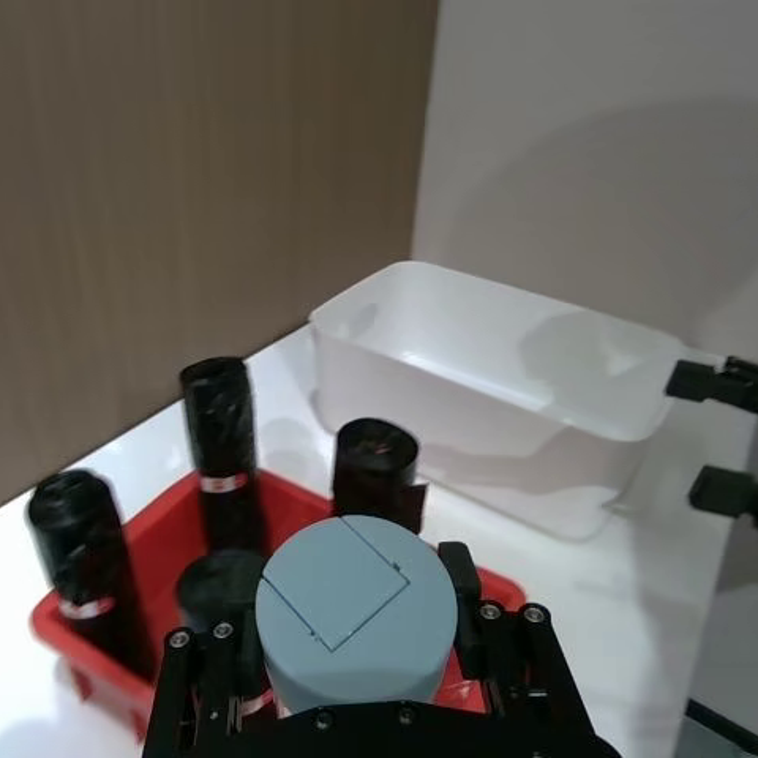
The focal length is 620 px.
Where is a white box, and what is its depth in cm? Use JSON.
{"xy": [479, 367], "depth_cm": 65.9}
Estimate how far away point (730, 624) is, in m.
0.839
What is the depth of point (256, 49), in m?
0.552
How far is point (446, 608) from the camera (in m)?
0.163
